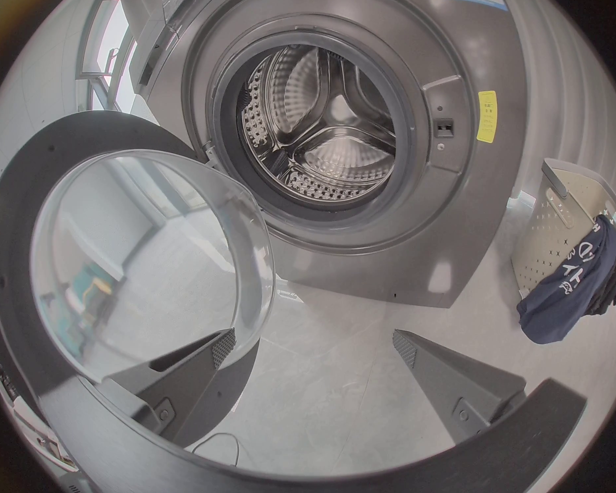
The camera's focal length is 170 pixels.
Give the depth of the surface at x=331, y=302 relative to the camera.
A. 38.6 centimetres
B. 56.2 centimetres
B
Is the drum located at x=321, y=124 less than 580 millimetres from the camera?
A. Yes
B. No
A
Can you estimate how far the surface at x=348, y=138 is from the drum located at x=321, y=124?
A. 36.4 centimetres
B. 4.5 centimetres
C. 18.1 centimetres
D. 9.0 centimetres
D
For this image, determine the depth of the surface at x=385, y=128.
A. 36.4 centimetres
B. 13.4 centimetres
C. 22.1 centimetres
A
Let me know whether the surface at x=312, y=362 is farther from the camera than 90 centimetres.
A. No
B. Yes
A
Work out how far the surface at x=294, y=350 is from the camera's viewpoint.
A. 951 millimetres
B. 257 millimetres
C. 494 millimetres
C
